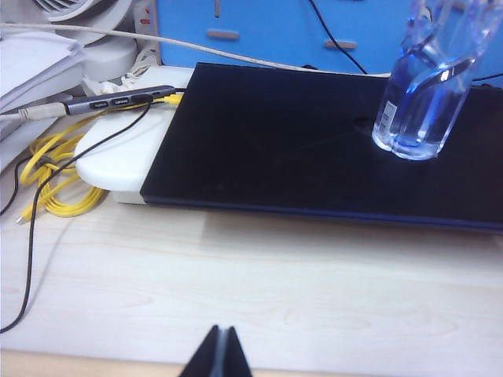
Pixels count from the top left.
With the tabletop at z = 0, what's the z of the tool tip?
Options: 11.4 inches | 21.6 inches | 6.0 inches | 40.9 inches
6.0 inches
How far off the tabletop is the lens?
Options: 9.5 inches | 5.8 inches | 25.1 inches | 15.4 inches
9.5 inches
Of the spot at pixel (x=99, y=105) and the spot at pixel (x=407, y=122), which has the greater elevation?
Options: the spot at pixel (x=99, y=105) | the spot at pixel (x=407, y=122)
the spot at pixel (x=407, y=122)
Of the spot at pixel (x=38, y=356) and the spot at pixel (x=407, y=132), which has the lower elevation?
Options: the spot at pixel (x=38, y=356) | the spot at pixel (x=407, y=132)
the spot at pixel (x=38, y=356)
